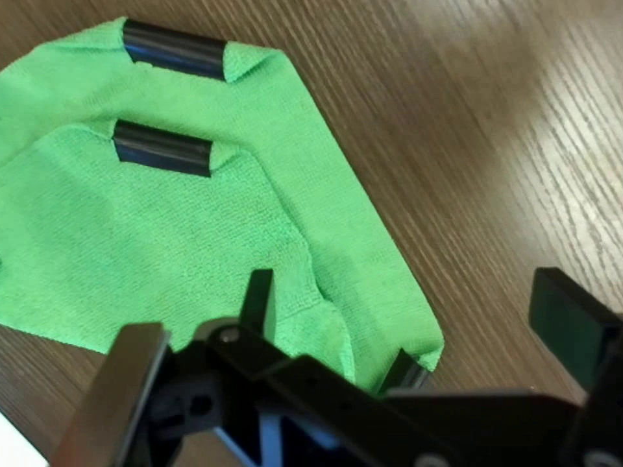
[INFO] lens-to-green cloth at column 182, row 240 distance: 26.2 centimetres.
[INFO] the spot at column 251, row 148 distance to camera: 24.5 centimetres.
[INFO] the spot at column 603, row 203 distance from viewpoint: 23.2 centimetres.
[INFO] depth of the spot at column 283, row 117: 23.8 centimetres.
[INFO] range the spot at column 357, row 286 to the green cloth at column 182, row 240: 9.9 centimetres.
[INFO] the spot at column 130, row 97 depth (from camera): 24.4 centimetres.
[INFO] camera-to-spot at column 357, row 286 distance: 26.1 centimetres.
